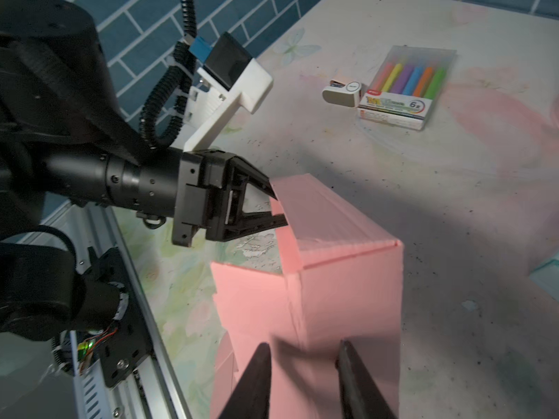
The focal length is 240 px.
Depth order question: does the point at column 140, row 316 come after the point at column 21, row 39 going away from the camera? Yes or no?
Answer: yes
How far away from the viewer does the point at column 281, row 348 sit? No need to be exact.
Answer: roughly 0.09 meters
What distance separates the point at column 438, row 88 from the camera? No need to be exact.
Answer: roughly 0.33 meters
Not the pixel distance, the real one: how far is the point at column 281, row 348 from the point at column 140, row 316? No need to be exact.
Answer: roughly 0.34 meters
